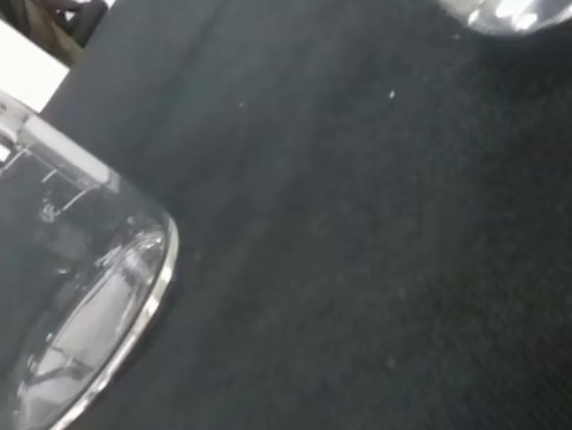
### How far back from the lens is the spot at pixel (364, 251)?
5.9 in

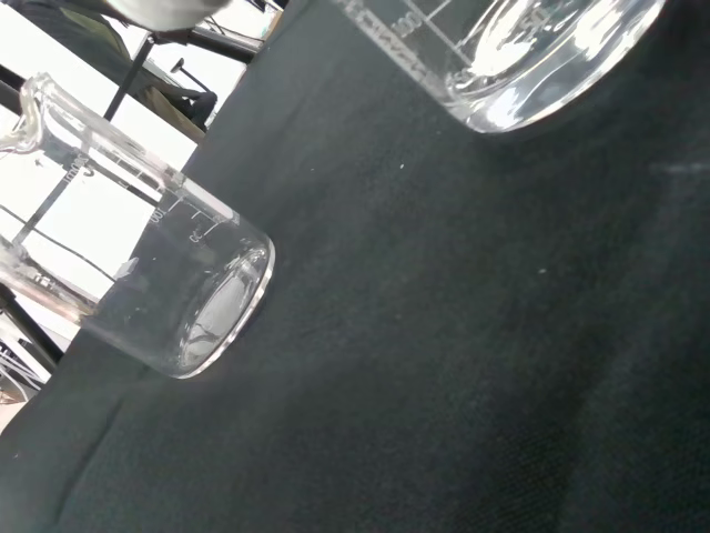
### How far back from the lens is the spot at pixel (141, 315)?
9.0 in

